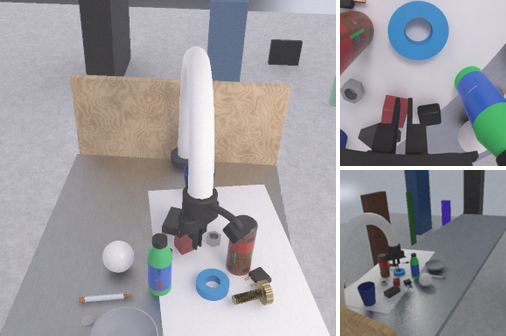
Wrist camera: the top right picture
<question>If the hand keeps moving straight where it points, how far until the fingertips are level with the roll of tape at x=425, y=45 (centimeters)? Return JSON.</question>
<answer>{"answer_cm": 4.2}</answer>
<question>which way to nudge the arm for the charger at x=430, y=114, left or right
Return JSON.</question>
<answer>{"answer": "right"}</answer>
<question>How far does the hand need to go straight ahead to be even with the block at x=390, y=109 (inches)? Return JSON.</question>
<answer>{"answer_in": 1.1}</answer>
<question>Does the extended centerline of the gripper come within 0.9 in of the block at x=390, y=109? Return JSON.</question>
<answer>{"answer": false}</answer>
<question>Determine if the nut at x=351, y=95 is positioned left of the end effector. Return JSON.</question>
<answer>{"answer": true}</answer>
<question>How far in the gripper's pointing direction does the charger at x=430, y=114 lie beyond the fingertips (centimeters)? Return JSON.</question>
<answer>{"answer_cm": 3.8}</answer>
